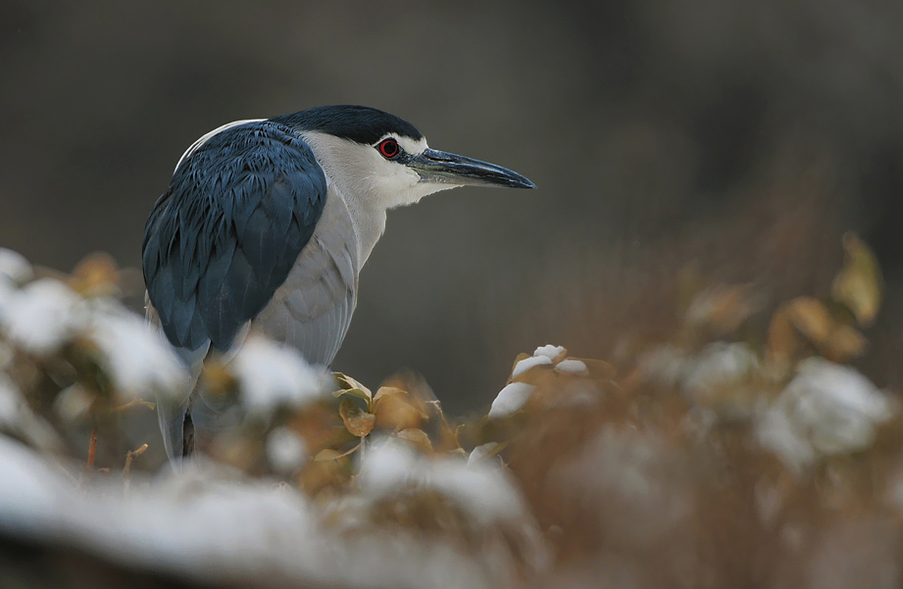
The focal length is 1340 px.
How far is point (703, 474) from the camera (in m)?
0.688
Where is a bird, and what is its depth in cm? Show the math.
Location: (280, 237)
Edges: (160, 399), (407, 122)
Span in pixels = √((407 − 160)² + (399 − 122)²) = 371 px
Physical span ≈ 34.0 cm
Depth = focal length × physical span / span in pixels = 1340 × 34.0 / 371 = 122.8 cm
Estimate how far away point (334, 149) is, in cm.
138.3
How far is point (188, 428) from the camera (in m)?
1.118
